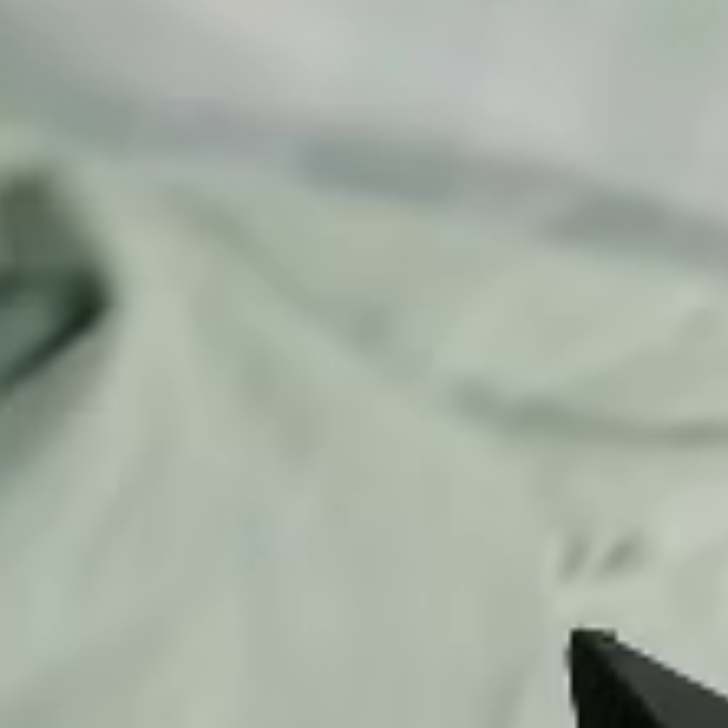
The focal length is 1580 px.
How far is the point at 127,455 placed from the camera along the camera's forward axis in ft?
0.886

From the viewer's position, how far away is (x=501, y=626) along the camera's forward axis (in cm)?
37.4

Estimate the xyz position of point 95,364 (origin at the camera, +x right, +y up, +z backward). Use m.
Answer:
(-0.044, 0.000, -0.257)

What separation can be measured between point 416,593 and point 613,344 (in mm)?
73

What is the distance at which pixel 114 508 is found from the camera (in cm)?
27.2

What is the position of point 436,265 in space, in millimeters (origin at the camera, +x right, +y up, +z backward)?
(14, 19, -308)

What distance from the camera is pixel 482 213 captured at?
12.30 inches

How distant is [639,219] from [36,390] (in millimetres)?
155

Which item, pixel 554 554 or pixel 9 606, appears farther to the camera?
pixel 554 554

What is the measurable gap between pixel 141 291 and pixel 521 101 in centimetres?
9.3

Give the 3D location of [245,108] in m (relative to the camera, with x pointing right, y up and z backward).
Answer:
(-0.019, 0.042, -0.261)

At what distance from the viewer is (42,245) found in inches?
9.55

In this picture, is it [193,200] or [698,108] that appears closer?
[193,200]

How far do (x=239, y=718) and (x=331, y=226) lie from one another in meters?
0.105

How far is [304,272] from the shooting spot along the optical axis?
0.284 meters

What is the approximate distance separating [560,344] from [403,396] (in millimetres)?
49

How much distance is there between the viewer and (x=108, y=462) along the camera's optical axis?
0.877 ft

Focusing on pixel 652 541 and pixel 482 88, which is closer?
pixel 482 88

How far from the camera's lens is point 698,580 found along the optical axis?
432mm

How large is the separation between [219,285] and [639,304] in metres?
0.128

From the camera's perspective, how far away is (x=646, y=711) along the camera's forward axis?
0.101 metres
